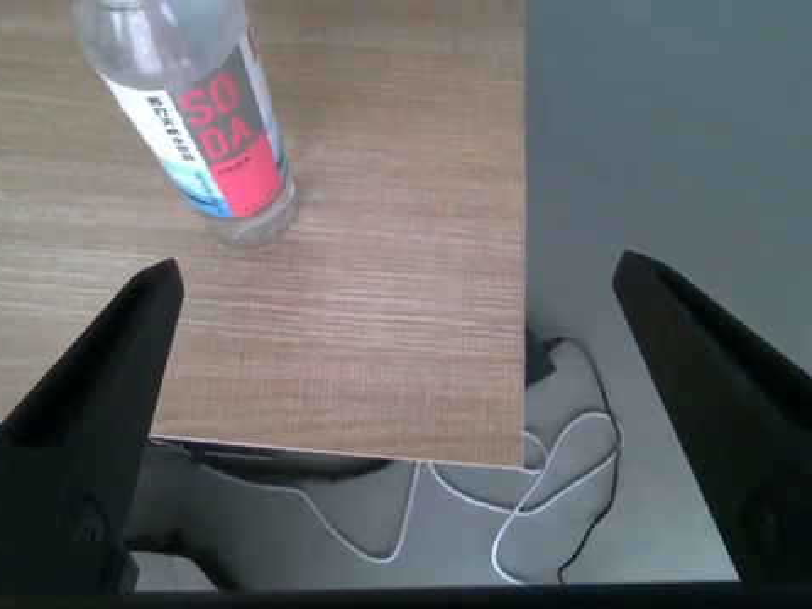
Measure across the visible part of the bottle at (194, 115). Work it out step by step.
True size ≈ 5.1 cm
Opposite edges: (140, 131), (268, 94)
Size in pixels = sqrt((268 - 140)^2 + (131 - 94)^2) = 133 px
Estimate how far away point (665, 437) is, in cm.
101.6
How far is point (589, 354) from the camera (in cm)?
105.7
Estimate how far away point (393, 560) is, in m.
0.960
